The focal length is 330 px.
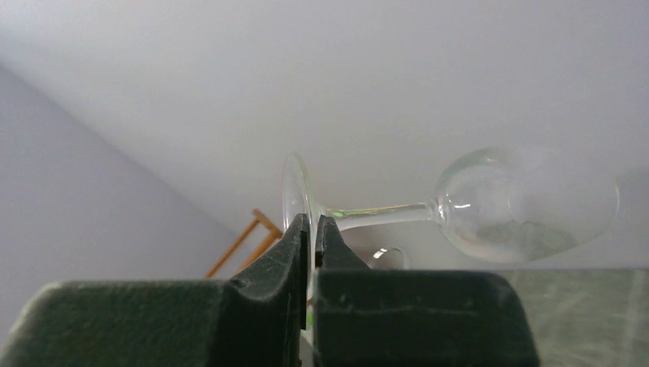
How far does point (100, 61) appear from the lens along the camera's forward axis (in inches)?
20.66

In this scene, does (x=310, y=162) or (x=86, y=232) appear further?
(x=86, y=232)

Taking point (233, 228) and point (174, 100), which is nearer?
point (174, 100)

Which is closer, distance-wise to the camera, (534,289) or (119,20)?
(119,20)

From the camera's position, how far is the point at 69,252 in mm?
644

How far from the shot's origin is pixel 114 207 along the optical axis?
2.335ft

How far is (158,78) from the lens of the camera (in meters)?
0.510

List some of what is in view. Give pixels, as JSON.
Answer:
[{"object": "wine glass", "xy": [528, 202]}]

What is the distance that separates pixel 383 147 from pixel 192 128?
34.4cm

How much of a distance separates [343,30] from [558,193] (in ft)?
1.025

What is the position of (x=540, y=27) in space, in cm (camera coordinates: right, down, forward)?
(17.7, -13.0, 27.6)

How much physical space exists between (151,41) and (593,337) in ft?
2.327

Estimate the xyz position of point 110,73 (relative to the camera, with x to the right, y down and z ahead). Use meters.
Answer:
(-0.361, -0.179, 0.539)

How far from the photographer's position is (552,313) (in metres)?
0.469

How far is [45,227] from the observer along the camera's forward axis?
2.050ft

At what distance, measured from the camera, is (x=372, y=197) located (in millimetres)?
550

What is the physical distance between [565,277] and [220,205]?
688 mm

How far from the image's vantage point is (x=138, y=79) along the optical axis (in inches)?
20.81
